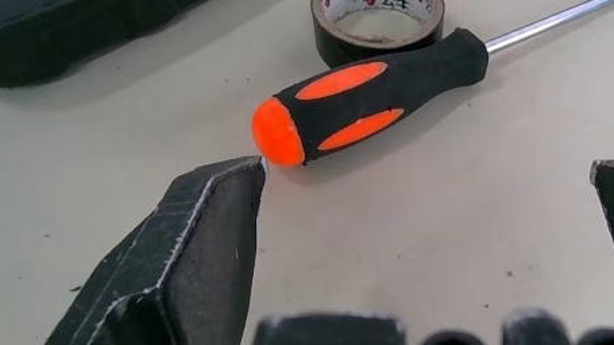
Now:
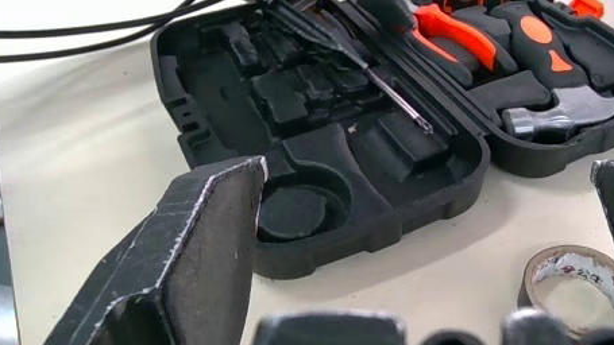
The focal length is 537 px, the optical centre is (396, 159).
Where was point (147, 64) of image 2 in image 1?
out of view
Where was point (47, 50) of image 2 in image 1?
out of view
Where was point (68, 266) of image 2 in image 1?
out of view
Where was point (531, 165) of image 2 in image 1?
out of view
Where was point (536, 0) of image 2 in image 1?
out of view
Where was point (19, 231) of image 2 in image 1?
out of view
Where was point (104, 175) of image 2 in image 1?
out of view
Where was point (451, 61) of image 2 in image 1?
out of view
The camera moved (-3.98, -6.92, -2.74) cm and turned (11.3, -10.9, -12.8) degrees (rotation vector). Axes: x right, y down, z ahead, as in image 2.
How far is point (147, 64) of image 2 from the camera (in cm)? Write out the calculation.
Same point in image 1: out of view, so can't triangulate
Estimated depth ≈ 39.6 cm
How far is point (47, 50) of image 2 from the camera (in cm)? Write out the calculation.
Same point in image 1: out of view, so can't triangulate
Estimated depth ≈ 40.8 cm
